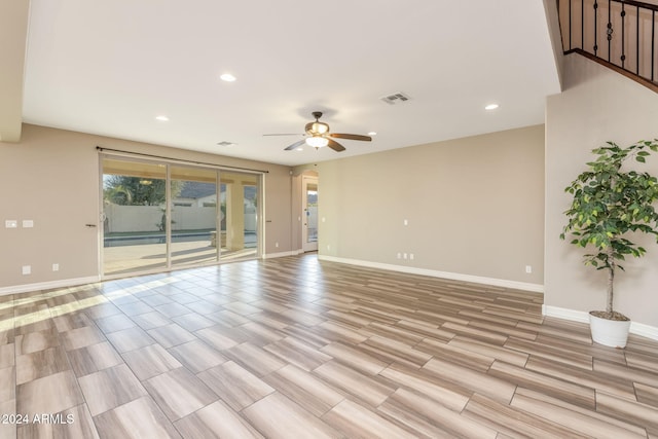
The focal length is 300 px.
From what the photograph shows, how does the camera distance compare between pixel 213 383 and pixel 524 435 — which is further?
pixel 213 383

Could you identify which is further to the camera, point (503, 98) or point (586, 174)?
point (503, 98)

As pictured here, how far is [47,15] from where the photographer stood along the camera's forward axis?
220cm

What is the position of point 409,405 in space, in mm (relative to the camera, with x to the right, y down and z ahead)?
(553, 1274, 2027)

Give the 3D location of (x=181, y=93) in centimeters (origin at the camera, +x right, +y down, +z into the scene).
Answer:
(-178, -153, 357)

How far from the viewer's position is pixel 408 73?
3.10m

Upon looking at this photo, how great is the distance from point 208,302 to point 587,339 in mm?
4588

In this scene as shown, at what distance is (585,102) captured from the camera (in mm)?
3480

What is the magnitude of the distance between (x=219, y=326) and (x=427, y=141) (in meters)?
5.07

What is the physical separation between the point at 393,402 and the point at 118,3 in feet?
11.1

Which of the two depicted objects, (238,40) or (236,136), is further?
(236,136)

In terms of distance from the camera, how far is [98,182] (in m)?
5.61

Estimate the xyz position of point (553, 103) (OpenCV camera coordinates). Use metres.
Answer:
(2.79, -1.44, 3.68)

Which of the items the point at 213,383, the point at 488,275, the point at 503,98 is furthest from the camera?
the point at 488,275

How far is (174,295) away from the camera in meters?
4.63

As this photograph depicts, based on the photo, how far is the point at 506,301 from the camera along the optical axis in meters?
4.38

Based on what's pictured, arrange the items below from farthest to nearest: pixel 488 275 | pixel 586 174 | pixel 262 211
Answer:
1. pixel 262 211
2. pixel 488 275
3. pixel 586 174

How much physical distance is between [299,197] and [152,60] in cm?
671

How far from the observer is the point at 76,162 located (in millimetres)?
5344

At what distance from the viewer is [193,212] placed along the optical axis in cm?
707

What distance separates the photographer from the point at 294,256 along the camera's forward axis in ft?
29.2

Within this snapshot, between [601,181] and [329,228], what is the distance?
6.00m

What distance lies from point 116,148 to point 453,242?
272 inches
